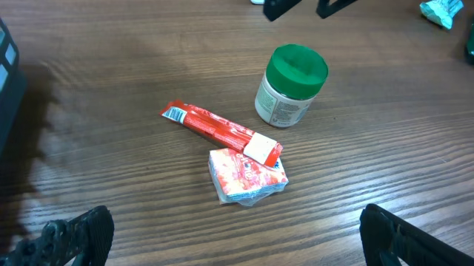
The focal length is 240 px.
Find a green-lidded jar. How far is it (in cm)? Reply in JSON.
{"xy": [297, 72], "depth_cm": 25.5}
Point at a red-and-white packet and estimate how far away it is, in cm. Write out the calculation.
Position in the image: (249, 142)
Endpoints: (216, 140), (226, 119)
Apparent span = √((226 − 216)² + (140 − 119)²) = 23 px
Physical span ≈ 2.6 cm
Distance = focal length × physical span ÷ apparent span = 240 × 2.6 ÷ 23 = 27.1 cm
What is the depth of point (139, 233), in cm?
22.1
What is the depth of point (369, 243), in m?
0.085
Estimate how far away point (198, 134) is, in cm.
28.9
